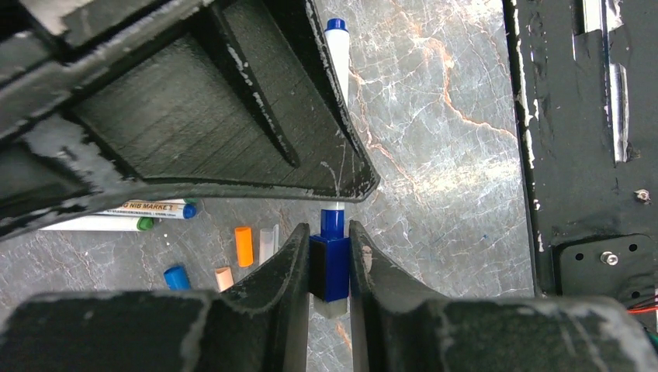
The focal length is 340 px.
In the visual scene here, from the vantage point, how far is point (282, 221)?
0.889 feet

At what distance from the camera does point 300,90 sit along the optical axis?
3.84 inches

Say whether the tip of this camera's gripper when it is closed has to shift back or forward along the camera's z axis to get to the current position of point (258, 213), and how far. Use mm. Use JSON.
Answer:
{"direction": "forward", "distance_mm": 121}

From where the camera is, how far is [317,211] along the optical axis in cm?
26.9

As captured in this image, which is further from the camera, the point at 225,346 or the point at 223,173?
the point at 223,173

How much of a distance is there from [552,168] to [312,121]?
233 mm

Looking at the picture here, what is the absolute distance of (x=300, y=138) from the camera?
10.0 cm

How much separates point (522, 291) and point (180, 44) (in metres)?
0.302

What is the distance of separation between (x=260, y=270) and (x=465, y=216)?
0.700ft

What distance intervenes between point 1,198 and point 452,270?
0.274 m

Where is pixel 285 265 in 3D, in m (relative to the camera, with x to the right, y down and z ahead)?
(-0.014, 0.022, 0.094)

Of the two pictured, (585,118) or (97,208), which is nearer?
(97,208)

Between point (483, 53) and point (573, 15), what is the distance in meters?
0.066

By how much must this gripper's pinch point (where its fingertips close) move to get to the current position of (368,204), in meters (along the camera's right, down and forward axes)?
(0.029, -0.005, 0.117)

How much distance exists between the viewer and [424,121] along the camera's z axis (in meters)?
0.254

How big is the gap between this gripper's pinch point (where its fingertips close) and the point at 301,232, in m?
0.025

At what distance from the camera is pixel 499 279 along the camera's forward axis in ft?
0.899

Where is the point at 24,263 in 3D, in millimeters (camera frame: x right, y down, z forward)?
(-266, 66, 285)

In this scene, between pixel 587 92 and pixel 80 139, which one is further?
pixel 587 92

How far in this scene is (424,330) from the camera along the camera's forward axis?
0.109ft

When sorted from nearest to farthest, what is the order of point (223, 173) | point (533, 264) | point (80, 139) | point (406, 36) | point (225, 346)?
1. point (225, 346)
2. point (80, 139)
3. point (223, 173)
4. point (406, 36)
5. point (533, 264)

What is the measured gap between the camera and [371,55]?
24.6 cm

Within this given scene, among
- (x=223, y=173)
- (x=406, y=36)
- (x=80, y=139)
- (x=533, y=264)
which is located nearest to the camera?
(x=80, y=139)

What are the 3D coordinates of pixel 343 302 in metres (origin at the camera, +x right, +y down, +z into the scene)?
(0.003, 0.043, 0.125)

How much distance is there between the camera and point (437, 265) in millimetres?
274

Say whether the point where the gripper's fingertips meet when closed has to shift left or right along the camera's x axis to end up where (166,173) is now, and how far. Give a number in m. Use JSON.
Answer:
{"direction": "left", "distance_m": 0.037}

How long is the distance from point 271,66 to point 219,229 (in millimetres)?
210
